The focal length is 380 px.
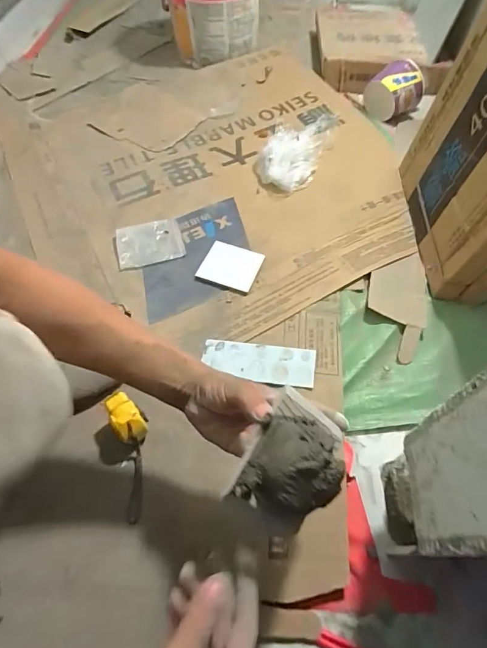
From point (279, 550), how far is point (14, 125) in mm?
1199

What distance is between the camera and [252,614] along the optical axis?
384 millimetres

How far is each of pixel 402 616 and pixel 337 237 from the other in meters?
0.63

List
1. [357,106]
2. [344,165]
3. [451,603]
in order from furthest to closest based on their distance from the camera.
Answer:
[357,106]
[344,165]
[451,603]

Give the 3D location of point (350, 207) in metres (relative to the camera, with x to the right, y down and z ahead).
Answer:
(0.251, -0.275, 0.834)

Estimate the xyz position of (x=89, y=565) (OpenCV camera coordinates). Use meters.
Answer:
(-0.201, 0.317, 0.565)

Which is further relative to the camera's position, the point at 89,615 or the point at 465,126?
the point at 465,126

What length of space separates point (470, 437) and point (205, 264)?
0.57 meters

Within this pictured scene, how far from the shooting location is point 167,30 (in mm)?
1338

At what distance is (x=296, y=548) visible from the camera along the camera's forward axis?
1.734ft

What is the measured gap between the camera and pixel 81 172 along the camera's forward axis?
0.94 metres

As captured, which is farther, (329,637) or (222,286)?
(222,286)

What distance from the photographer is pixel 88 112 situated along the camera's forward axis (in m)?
1.08

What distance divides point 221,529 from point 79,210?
2.409ft

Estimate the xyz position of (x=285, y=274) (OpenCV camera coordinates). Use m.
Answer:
(0.089, -0.107, 0.759)

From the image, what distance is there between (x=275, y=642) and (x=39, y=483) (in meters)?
0.38

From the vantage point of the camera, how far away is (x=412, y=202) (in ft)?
2.77

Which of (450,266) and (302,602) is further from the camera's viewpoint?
(450,266)

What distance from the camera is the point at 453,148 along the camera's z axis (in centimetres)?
67.1

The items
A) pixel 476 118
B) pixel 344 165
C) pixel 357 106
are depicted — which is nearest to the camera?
pixel 476 118

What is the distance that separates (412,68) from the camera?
3.162ft

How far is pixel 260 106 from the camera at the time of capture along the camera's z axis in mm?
1093

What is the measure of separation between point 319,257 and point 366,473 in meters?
0.41
